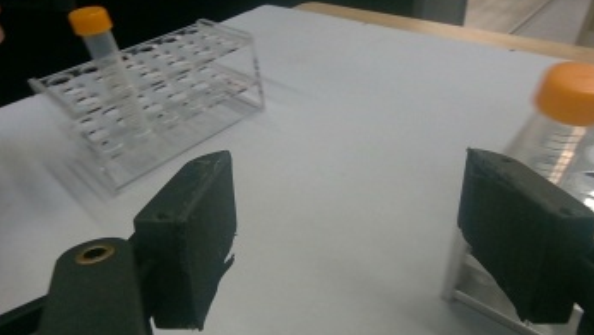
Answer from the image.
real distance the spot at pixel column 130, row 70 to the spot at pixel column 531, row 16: 2782 millimeters
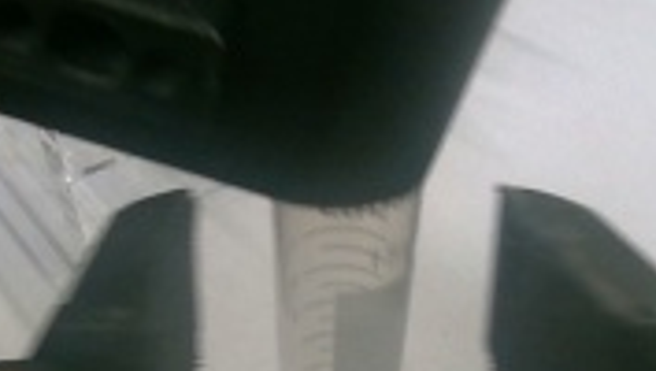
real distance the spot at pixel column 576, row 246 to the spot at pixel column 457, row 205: 149 millimeters
